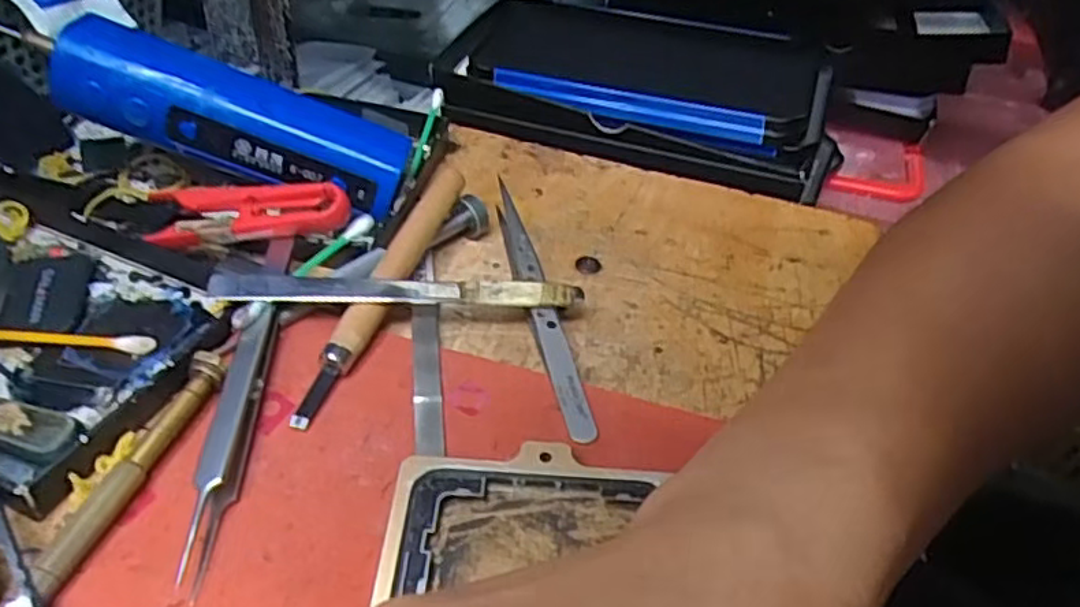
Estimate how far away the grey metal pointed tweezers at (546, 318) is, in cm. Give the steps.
Edges: (497, 178), (592, 443)
Real size parallel to the image plane: about 10.5 cm
Size in pixels = sqrt((592 - 497)^2 + (443 - 178)^2) = 282 px
Focal length: about 800 px
Distance from the camera = focal length * real size / size in pixels = 800 * 10.5 / 282 = 29.8 cm
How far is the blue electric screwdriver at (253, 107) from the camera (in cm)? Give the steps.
Edges: (52, 48), (401, 185)
Real size parallel to the image plane: about 14.4 cm
Size in pixels = sqrt((401 - 52)^2 + (185 - 48)^2) = 375 px
Distance from the camera = focal length * real size / size in pixels = 800 * 14.4 / 375 = 30.7 cm
